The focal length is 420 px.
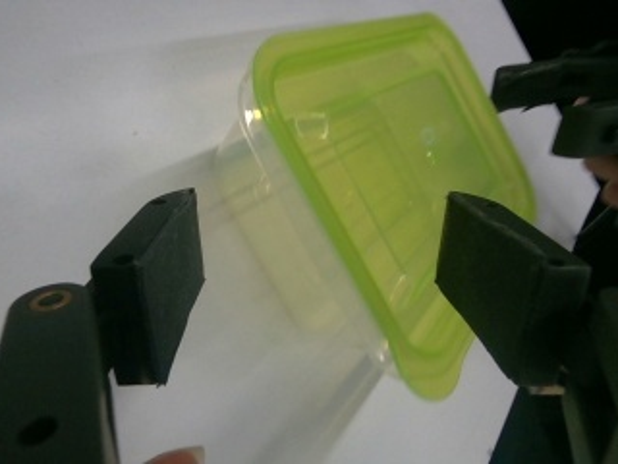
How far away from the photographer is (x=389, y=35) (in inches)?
6.54

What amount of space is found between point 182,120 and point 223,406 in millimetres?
98

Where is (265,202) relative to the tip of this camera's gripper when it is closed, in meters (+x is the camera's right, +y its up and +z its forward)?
(-0.018, 0.007, 0.056)

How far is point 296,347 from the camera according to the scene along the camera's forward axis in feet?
0.502

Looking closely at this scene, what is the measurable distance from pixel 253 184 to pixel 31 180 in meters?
0.076

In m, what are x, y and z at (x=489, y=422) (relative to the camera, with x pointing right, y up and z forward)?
(0.094, -0.100, 0.222)

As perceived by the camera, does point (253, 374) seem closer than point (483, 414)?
Yes

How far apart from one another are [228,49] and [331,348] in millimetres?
130

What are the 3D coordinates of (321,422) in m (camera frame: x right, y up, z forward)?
(0.004, -0.068, 0.150)

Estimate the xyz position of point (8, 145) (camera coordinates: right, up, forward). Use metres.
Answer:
(-0.081, 0.023, 0.109)

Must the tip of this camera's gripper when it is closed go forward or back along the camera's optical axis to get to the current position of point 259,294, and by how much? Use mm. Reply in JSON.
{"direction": "forward", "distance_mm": 41}

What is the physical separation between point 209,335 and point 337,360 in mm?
56

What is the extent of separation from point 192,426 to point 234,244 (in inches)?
2.35

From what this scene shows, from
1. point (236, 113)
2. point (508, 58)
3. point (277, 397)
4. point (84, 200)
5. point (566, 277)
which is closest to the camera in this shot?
point (566, 277)

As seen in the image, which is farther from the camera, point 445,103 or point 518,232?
point 445,103

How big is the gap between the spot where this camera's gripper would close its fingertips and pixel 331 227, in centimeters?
0.8

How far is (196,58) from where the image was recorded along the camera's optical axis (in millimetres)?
162

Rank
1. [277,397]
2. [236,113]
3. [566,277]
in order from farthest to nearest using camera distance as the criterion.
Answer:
[236,113] > [277,397] > [566,277]

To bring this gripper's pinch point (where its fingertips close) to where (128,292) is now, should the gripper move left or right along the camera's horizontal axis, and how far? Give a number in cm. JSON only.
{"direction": "left", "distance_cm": 3.1}

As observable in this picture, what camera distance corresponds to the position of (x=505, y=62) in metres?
0.421

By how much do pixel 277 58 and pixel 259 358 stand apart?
0.310 ft

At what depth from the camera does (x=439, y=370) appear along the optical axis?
12.1cm

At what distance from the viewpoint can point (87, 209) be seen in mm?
118

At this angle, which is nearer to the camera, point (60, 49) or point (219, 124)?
point (60, 49)

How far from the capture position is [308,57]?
0.132 m

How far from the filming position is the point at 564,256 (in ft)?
0.241

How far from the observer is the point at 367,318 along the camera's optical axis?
115 mm
